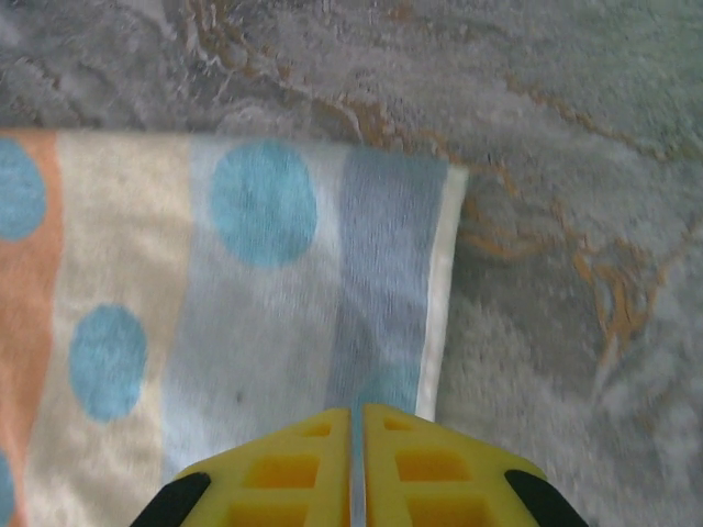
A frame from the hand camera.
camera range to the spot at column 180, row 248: 0.170 metres
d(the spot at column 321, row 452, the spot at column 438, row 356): 0.081 metres
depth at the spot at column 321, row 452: 0.070 metres
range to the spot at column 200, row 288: 0.169 metres
